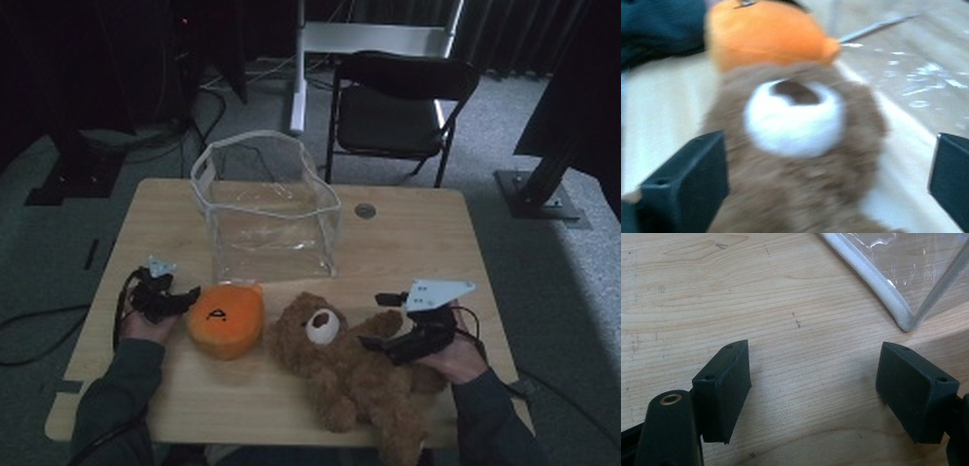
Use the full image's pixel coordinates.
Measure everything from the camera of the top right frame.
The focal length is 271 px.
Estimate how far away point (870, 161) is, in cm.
18.9
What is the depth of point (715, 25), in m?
0.268
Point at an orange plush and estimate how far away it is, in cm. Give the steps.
Position in the image: (765, 29)
Opposite edges: (706, 36), (820, 26)
Span in pixels = √((820 − 706)² + (36 − 26)²) = 114 px
True span ≈ 12.2 cm
Distance from the camera = focal length × true span / span in pixels = 271 × 12.2 / 114 = 29.0 cm
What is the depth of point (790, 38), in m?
0.272
